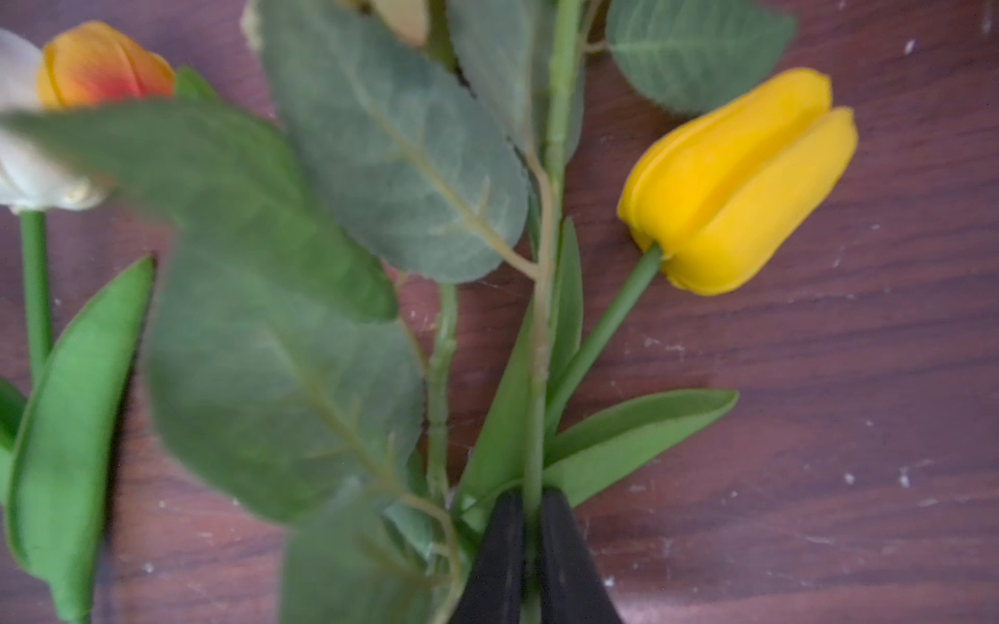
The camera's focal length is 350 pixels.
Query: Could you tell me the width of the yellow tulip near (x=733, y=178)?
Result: My estimate is 3.1 centimeters.
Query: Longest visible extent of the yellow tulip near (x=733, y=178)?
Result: Roughly 4.9 centimeters.
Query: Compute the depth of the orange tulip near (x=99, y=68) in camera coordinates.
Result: 9.9 centimeters from the camera.
